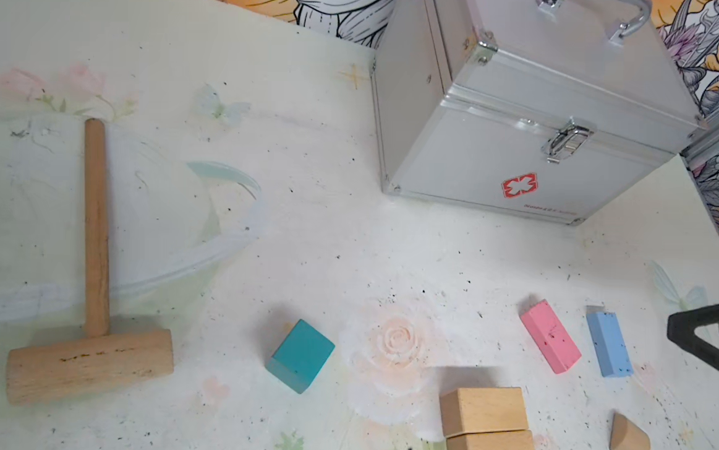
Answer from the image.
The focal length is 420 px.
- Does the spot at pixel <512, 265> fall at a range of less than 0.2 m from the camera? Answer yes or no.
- No.
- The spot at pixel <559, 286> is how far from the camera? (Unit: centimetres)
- 42 cm.
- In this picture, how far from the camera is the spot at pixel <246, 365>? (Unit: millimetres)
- 285 mm.
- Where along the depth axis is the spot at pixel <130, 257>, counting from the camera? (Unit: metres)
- 0.30 m.
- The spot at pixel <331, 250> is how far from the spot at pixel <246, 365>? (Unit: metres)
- 0.11 m.
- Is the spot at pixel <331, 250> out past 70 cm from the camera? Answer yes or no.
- No.
